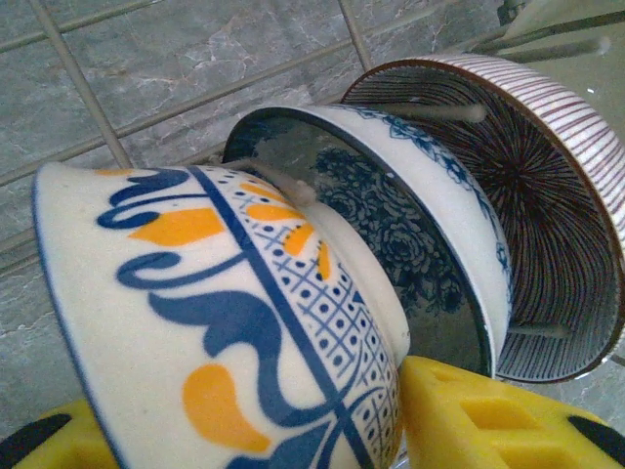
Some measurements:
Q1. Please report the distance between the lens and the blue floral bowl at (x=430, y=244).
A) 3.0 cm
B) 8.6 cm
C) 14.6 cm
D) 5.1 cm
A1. B

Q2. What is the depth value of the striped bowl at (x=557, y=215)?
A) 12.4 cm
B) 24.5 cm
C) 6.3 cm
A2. A

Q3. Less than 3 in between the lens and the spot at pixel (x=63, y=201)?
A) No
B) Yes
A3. B

